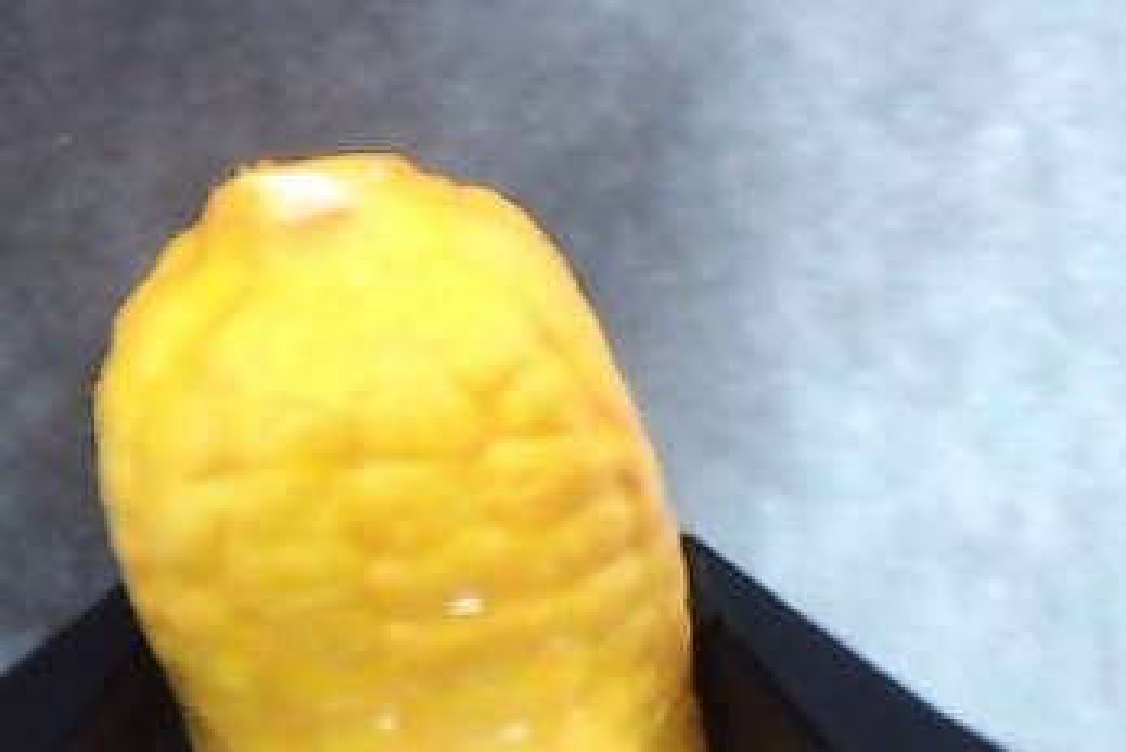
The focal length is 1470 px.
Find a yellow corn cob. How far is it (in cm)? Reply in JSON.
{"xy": [385, 480], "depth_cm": 10.0}
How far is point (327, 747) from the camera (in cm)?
10.4
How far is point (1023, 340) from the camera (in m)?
0.163
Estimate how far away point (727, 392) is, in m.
0.152
